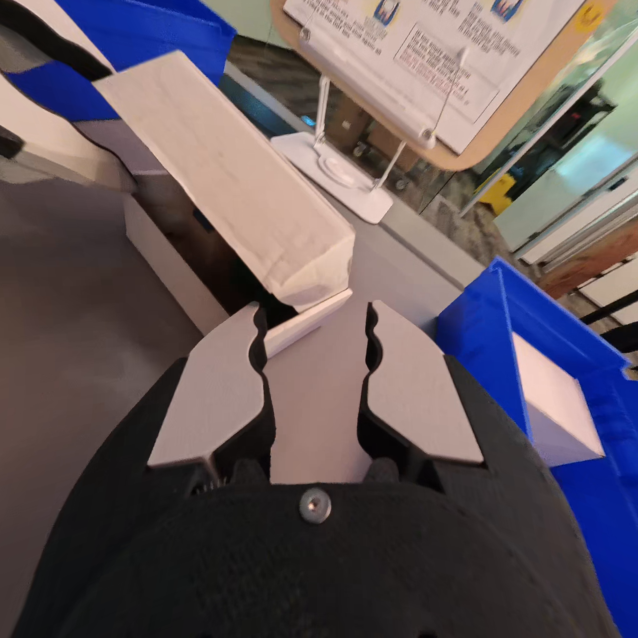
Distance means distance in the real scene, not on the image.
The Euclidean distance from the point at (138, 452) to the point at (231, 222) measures 0.095 metres.
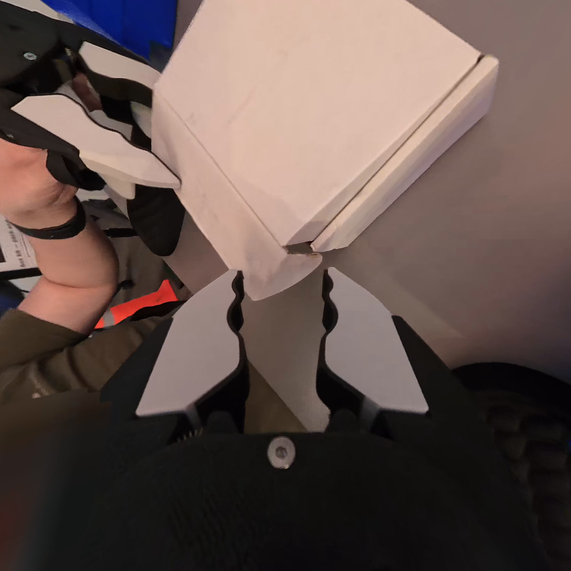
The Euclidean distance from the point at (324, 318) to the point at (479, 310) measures 0.107 metres.
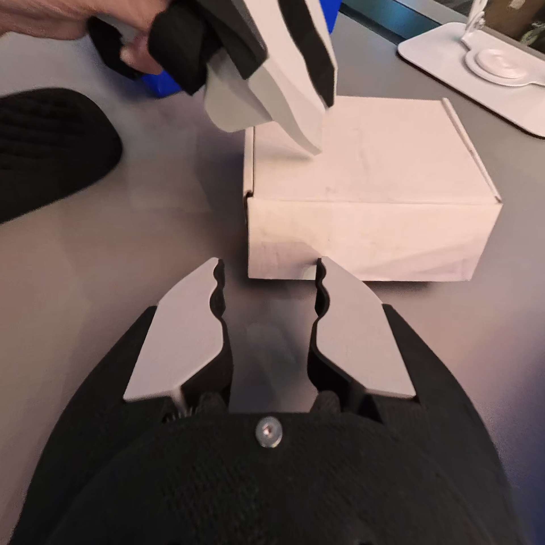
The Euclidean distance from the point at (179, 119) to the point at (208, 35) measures 0.164 metres.
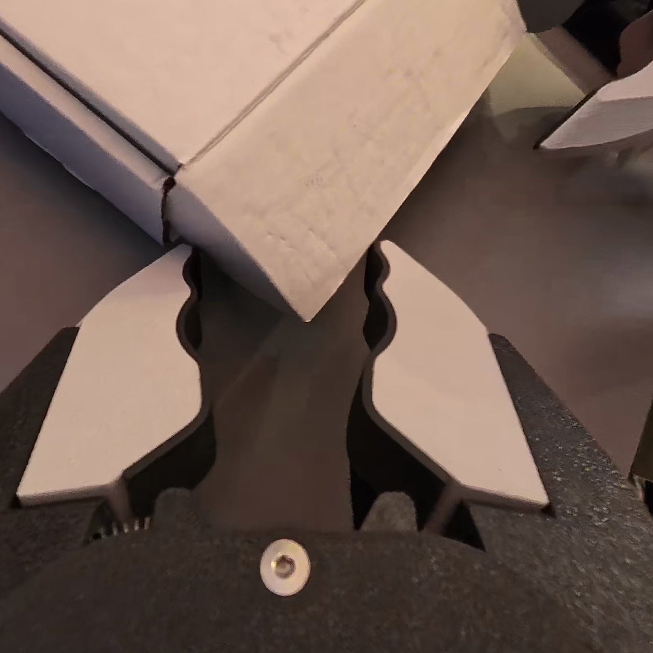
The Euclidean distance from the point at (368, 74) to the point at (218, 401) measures 0.116 metres.
